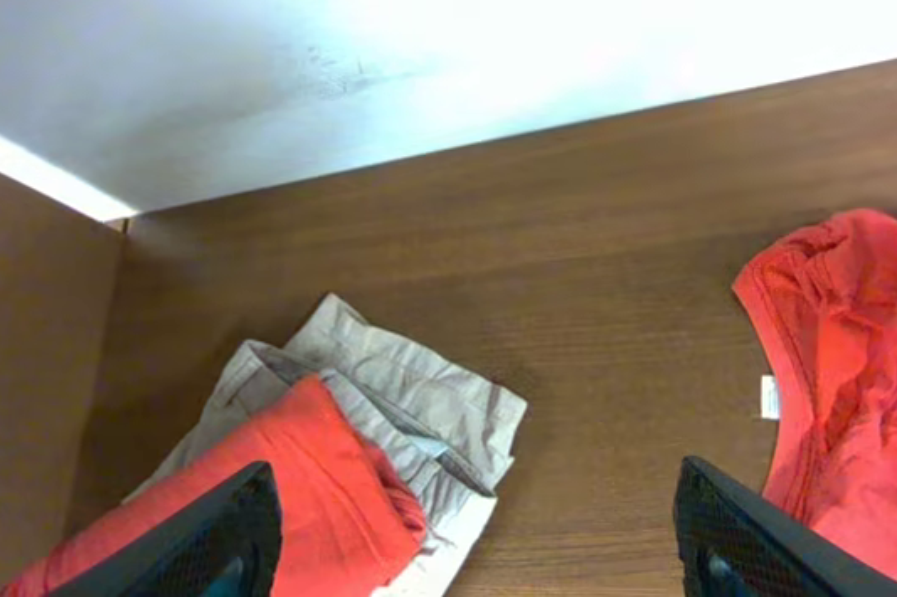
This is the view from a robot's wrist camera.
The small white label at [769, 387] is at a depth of 43.2 cm.
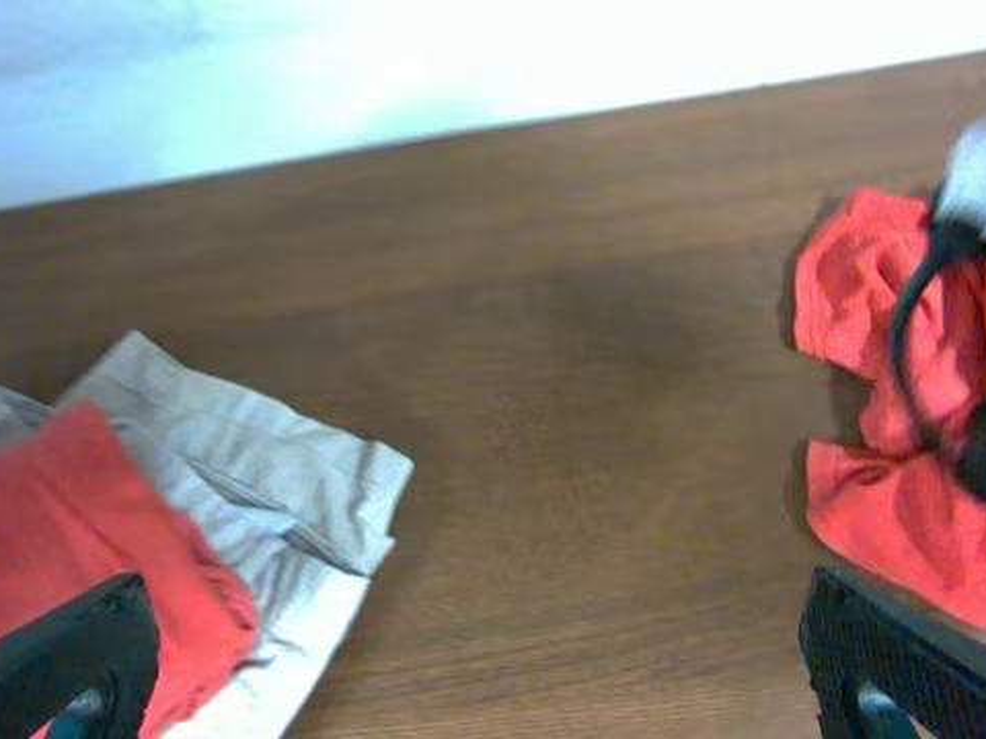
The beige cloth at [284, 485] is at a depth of 40.0 cm.
